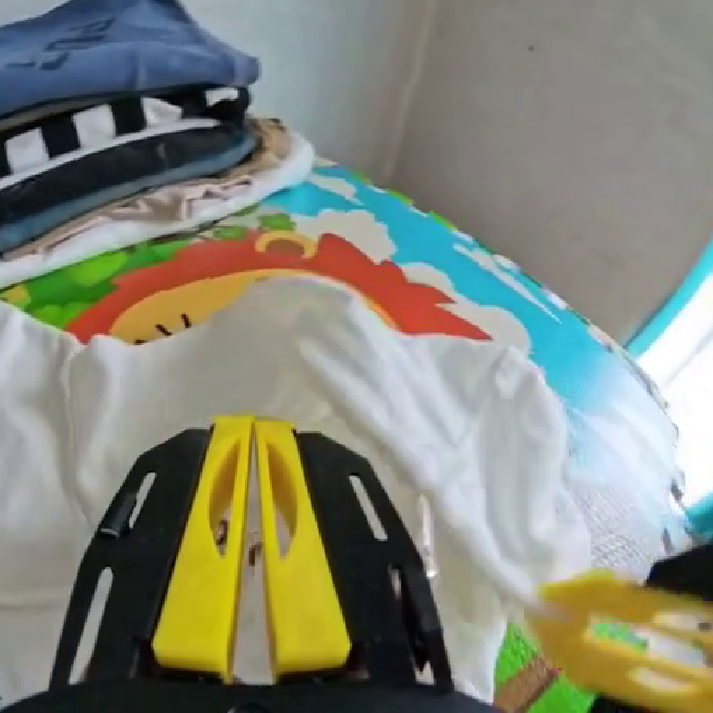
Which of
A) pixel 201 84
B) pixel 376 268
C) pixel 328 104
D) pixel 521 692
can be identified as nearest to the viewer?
pixel 521 692

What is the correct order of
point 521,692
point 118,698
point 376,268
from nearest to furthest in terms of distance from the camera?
point 118,698, point 521,692, point 376,268

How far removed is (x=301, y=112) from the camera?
1.03 meters

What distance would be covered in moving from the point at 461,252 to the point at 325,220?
0.19 meters

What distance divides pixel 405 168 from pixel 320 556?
63.59 inches

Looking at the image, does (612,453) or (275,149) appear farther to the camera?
(275,149)

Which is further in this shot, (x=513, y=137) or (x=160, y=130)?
(x=513, y=137)

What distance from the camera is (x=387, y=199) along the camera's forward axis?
2.089 feet

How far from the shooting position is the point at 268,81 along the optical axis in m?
0.89

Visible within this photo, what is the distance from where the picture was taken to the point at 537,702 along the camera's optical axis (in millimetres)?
188

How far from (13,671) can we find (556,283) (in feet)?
5.26

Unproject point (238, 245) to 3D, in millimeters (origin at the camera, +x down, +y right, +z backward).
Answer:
(-135, -135, -452)

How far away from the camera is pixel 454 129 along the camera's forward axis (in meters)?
1.31

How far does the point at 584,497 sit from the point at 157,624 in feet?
1.20

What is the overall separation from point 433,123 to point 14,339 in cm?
148.7

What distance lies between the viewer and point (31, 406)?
215mm

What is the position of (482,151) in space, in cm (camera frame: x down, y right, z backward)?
(-71.4, 46.6, -129.8)

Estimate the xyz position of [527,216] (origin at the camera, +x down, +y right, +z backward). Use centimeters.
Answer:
(-49.1, 60.9, -131.6)

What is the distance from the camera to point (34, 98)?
245 mm

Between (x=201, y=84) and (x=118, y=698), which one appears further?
(x=201, y=84)

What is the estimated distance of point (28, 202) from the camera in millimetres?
295

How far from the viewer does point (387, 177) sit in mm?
1528

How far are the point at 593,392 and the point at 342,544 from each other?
1.450 feet
